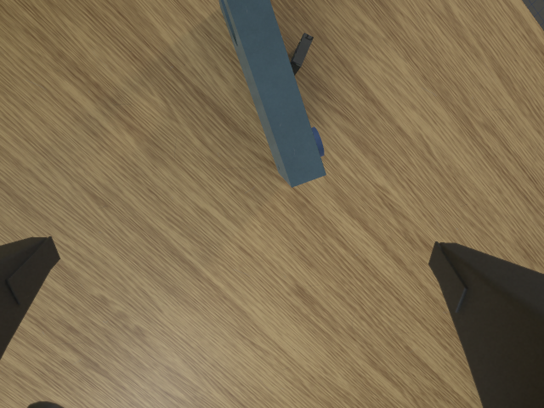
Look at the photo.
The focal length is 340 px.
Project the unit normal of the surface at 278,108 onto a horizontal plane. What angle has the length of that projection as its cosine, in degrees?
90
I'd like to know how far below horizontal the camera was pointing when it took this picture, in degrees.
79
